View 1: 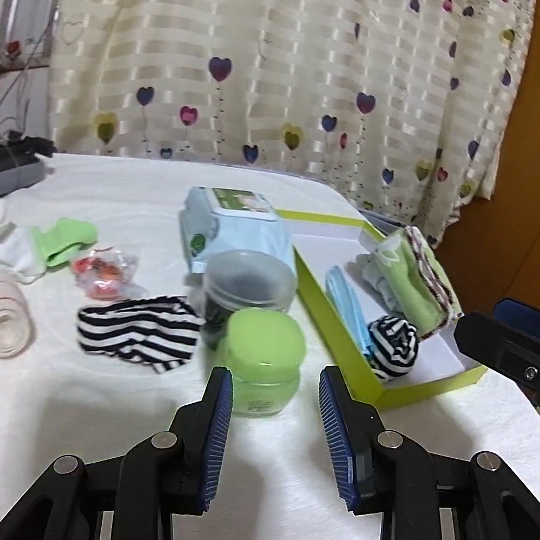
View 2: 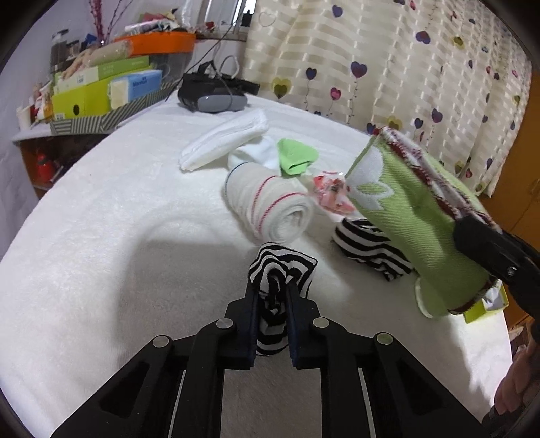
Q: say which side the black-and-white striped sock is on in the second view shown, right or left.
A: right
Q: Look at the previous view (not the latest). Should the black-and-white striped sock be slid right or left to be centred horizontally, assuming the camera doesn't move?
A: right
